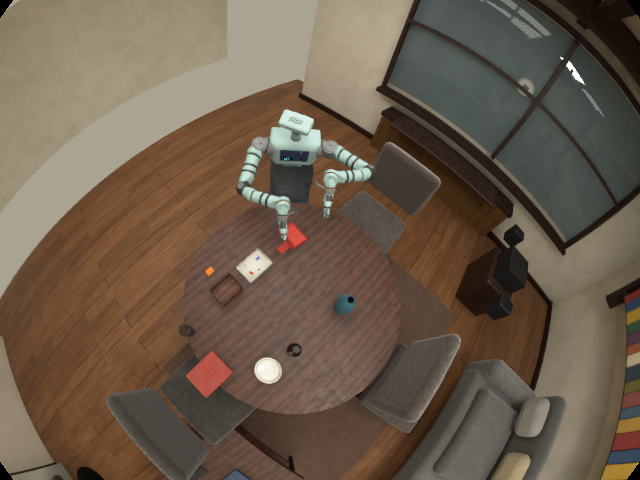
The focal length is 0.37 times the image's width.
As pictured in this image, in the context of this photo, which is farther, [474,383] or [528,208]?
[528,208]

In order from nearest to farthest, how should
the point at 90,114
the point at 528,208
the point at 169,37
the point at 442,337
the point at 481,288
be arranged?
the point at 442,337
the point at 481,288
the point at 528,208
the point at 90,114
the point at 169,37

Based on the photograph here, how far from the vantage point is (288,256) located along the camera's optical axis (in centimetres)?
140.4

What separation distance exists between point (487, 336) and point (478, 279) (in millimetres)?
834

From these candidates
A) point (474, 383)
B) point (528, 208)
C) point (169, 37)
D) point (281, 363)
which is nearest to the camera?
point (281, 363)

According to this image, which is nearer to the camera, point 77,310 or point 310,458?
point 310,458

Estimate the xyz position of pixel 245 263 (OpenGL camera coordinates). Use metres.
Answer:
(-0.438, -0.138, -1.330)

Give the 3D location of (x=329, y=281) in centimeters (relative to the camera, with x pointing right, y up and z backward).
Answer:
(5.6, -24.6, -137.5)

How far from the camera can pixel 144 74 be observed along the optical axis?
116.99 inches

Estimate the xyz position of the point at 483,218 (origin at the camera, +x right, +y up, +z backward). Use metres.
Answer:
(2.155, 0.283, -2.566)

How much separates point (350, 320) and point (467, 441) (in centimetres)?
138.9

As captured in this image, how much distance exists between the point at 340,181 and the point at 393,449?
91.13 inches

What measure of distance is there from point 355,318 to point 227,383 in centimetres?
80.4

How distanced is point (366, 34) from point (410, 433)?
4551mm

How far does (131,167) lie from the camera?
2.356 m

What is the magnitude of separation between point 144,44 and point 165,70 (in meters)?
0.865

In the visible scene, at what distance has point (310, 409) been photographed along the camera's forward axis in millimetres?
1011

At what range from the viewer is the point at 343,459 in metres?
1.375

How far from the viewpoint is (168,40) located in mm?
2792

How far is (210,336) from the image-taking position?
109.9 centimetres

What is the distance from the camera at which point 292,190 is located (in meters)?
1.677

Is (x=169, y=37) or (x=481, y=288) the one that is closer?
(x=481, y=288)

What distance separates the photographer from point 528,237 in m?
2.428
